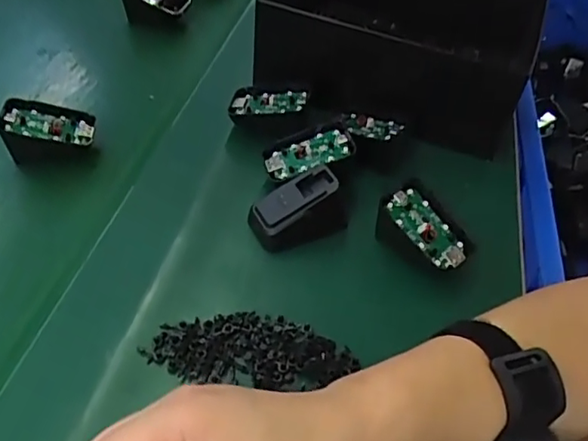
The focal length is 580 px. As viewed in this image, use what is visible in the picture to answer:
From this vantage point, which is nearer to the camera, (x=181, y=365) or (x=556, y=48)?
(x=181, y=365)

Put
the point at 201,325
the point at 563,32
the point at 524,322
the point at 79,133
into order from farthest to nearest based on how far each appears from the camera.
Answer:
1. the point at 563,32
2. the point at 79,133
3. the point at 201,325
4. the point at 524,322

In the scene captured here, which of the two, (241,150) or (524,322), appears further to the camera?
(241,150)

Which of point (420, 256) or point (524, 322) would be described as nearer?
point (524, 322)

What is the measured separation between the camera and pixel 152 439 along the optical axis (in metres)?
0.215

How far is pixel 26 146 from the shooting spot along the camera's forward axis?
0.439m

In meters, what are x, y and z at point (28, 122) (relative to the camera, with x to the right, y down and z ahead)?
(-0.205, -0.075, 0.445)

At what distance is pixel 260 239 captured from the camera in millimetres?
411

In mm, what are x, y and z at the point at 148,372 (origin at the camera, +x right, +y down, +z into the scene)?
(-85, 89, 339)

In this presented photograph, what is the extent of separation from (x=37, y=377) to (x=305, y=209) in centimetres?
19.4

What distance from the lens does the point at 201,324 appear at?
362mm

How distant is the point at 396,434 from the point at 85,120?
352mm

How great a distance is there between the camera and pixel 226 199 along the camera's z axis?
43.8 centimetres

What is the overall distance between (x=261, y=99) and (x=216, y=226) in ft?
0.418

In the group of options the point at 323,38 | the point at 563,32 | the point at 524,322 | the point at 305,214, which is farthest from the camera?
the point at 563,32

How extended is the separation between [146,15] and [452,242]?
1.310 feet

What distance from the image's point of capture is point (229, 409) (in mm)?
222

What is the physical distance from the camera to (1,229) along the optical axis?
40.8 cm

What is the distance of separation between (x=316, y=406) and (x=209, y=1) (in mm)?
508

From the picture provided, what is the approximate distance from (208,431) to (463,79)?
51.4 cm

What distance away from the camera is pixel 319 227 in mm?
415

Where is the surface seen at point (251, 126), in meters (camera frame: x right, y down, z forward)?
(-0.034, -0.076, 0.464)

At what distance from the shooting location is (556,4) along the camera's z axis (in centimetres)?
65.7
